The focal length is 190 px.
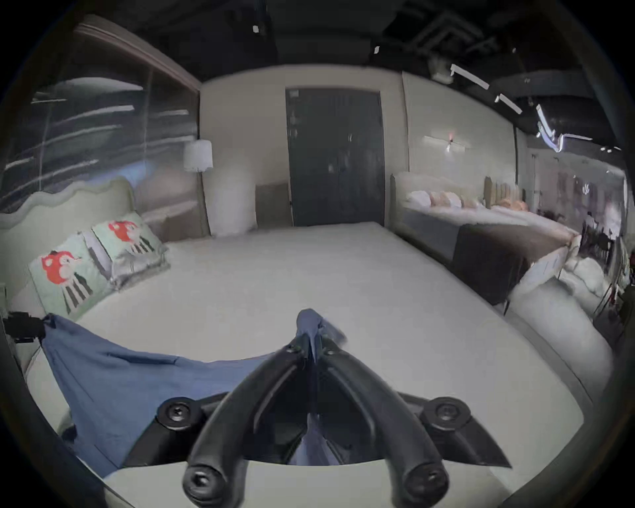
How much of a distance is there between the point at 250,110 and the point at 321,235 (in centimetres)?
248.4

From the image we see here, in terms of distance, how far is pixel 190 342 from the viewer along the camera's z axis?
337 millimetres

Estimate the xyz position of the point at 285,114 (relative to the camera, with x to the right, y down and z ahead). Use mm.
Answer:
(-466, -2027, 2201)

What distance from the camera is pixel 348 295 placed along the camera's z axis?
50.6 cm

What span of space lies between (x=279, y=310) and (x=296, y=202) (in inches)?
95.86

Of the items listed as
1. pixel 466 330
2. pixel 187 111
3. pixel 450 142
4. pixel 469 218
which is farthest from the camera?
pixel 450 142

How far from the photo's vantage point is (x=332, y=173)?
2.592 m

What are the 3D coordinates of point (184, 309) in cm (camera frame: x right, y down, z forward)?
(-39.3, 16.1, 45.0)

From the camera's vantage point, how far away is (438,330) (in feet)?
1.127

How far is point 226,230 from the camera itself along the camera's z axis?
8.856 ft

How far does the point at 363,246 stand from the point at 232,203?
2.381 meters

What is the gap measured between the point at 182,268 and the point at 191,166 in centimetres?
162.3

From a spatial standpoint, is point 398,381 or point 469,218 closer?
point 398,381

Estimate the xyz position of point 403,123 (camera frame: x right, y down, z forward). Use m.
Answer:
(1.377, -2.110, 2.323)

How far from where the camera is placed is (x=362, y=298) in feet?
1.605

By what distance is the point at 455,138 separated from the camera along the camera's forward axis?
93.92 inches

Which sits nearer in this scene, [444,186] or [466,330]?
[466,330]

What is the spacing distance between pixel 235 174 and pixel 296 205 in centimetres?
103.1

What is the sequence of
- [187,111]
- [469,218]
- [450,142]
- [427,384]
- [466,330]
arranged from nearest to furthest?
[427,384], [466,330], [469,218], [187,111], [450,142]

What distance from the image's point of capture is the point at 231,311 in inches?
17.93

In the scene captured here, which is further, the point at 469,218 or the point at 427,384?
the point at 469,218

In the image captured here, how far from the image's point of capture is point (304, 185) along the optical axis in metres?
2.620

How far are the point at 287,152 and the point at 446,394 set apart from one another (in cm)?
286.8
